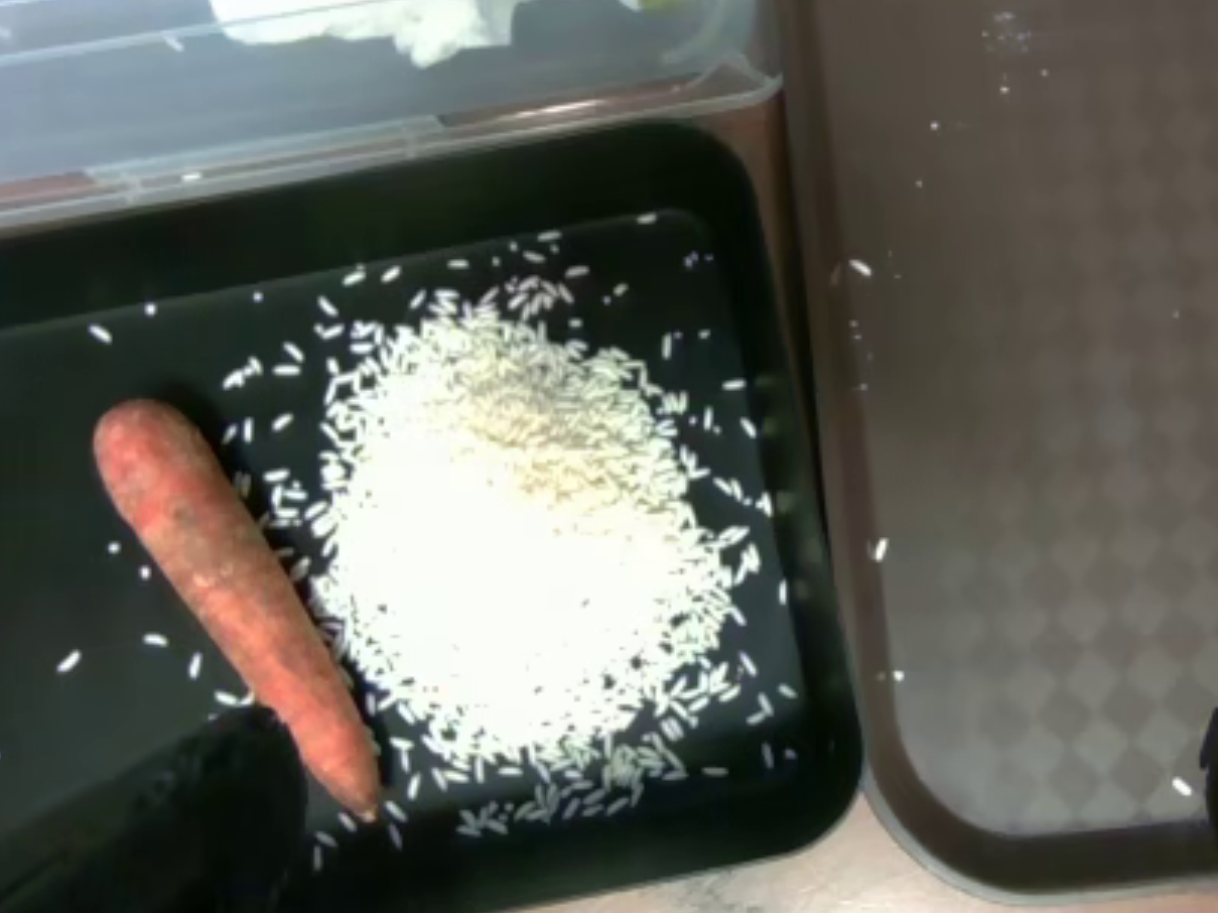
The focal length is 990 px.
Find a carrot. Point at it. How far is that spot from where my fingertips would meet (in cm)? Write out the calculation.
Where the fingertips would meet: at (738, 754), depth ≈ 9.5 cm
Carrot: at (179, 506), depth ≈ 25.2 cm
Forward = object depth − fingertip depth = 25.2 − 9.5 = 15.7 cm
Right of the fingertips ≈ -14.6 cm
Down from the fingertips ≈ -0.8 cm
Total distance = √(forward² + right² + down²) = √(15.7² + (-14.6)² + (-0.8)²) = 21.5 cm
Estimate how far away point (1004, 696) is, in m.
0.271
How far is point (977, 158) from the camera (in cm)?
29.8
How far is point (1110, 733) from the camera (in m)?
0.269
